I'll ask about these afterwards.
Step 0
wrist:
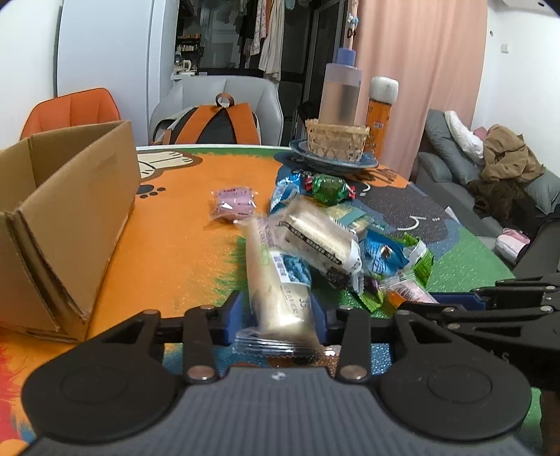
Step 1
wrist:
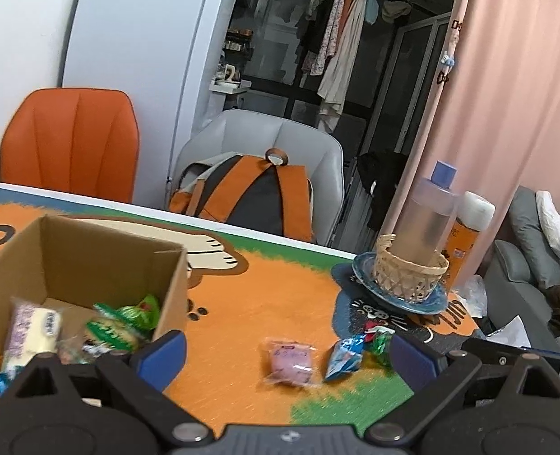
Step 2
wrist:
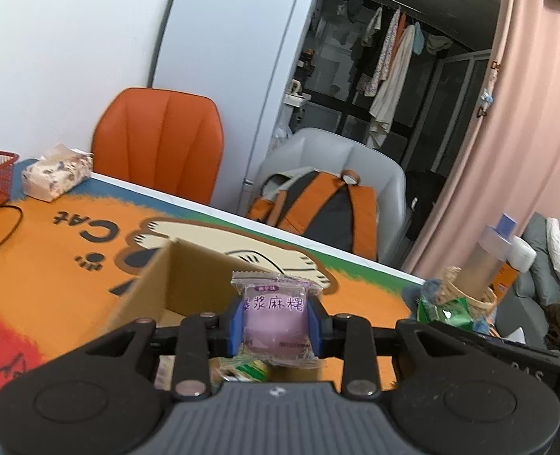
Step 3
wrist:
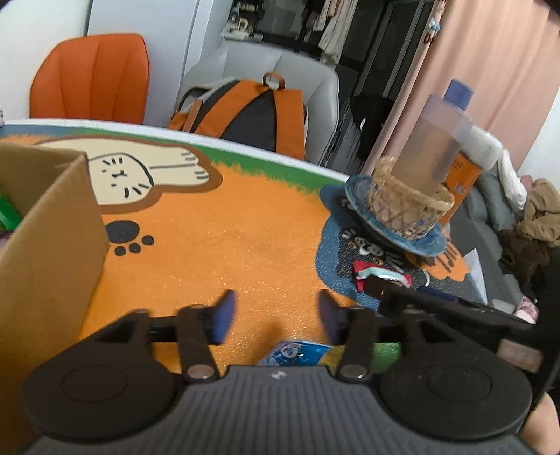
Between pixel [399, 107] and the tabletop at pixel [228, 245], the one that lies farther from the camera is pixel [399, 107].
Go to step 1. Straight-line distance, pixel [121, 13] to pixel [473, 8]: 162 centimetres.
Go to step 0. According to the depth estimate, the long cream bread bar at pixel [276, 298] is 13 centimetres from the camera.
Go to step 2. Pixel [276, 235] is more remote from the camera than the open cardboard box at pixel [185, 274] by 27 centimetres.
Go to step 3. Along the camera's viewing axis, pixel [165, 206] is 25 centimetres out.
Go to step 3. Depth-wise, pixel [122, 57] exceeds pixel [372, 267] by 37 centimetres.
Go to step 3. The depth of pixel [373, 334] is 8 centimetres.
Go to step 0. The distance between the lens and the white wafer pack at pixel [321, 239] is 17 centimetres.
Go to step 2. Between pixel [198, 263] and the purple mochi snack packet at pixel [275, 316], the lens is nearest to the purple mochi snack packet at pixel [275, 316].
